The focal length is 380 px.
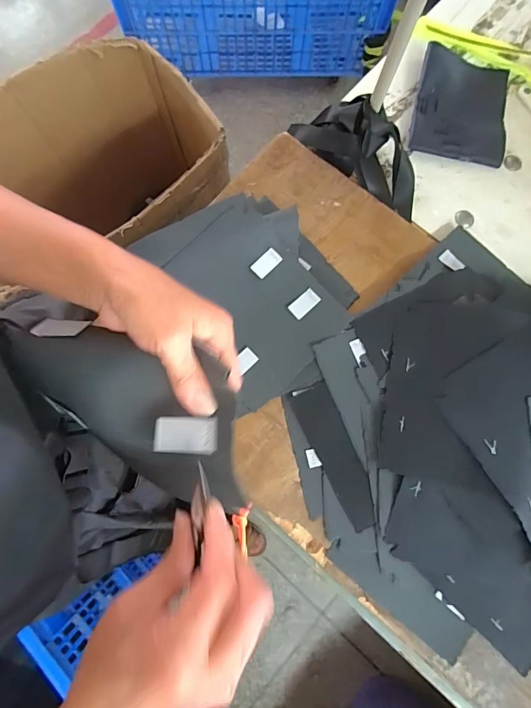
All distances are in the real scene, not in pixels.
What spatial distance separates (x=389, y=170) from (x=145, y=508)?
1.753 ft

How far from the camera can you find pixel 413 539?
42.6cm

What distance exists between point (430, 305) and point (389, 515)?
9.55 inches

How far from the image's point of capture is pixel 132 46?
775 mm

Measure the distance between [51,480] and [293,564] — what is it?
3.753ft

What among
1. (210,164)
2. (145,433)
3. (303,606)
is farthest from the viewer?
(303,606)

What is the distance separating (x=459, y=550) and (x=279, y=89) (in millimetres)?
1714

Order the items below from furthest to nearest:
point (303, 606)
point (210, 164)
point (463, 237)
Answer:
point (303, 606)
point (210, 164)
point (463, 237)

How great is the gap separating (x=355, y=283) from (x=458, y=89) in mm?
338

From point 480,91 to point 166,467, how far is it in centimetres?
65.5

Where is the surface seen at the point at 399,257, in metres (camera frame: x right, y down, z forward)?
(0.172, -0.126, 0.489)

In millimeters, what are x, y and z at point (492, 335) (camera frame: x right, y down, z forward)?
(252, -22, 427)

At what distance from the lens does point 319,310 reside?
0.46 metres

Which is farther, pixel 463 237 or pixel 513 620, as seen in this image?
pixel 463 237

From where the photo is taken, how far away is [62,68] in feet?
2.73

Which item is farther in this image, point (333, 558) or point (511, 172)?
point (511, 172)

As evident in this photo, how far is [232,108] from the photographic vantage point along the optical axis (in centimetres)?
153.3

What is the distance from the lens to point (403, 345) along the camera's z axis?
0.45 m

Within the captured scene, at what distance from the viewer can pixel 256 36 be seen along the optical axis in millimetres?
1281

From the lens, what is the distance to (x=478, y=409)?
1.351 ft

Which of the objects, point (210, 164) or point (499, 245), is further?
point (210, 164)

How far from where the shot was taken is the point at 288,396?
45.9cm

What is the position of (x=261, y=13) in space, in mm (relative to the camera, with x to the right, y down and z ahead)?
(-15, -1232, 1328)
